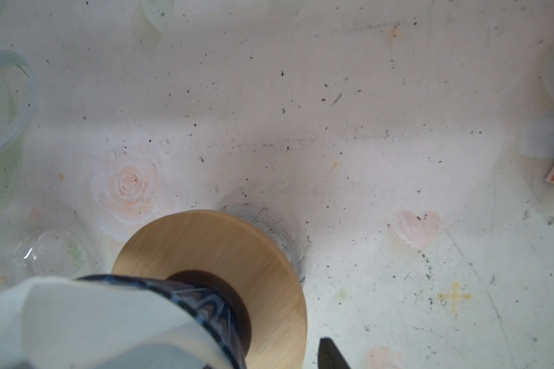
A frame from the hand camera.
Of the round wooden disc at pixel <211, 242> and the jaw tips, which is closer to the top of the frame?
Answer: The round wooden disc at pixel <211, 242>.
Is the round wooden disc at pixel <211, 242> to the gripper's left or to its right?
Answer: Left.
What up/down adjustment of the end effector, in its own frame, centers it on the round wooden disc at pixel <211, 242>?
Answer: 21 mm up.
